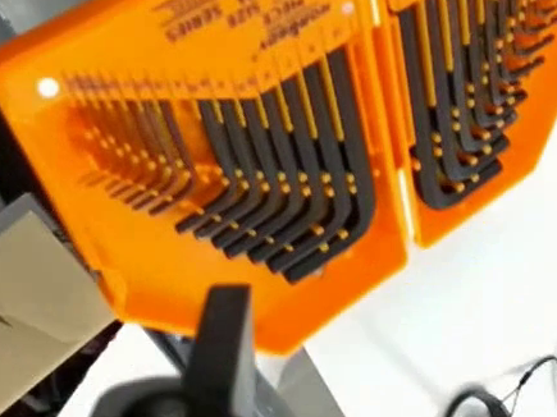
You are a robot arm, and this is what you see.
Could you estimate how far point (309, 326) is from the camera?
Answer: 42.6 centimetres
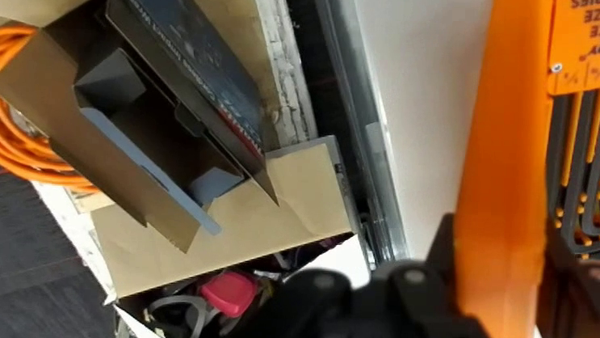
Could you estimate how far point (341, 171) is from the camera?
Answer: 115.6 centimetres
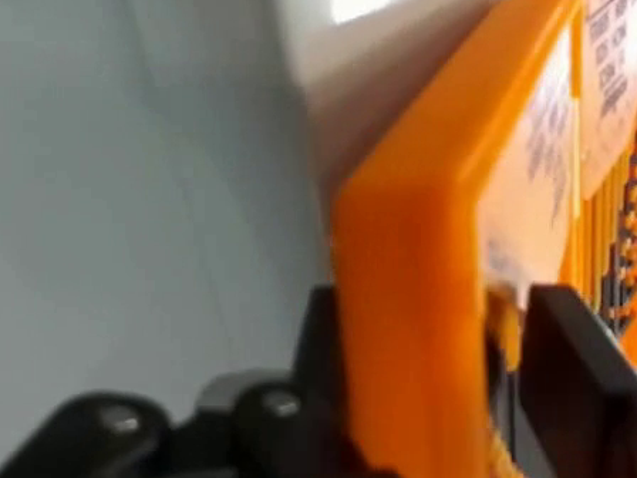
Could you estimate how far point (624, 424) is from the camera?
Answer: 13.7 centimetres
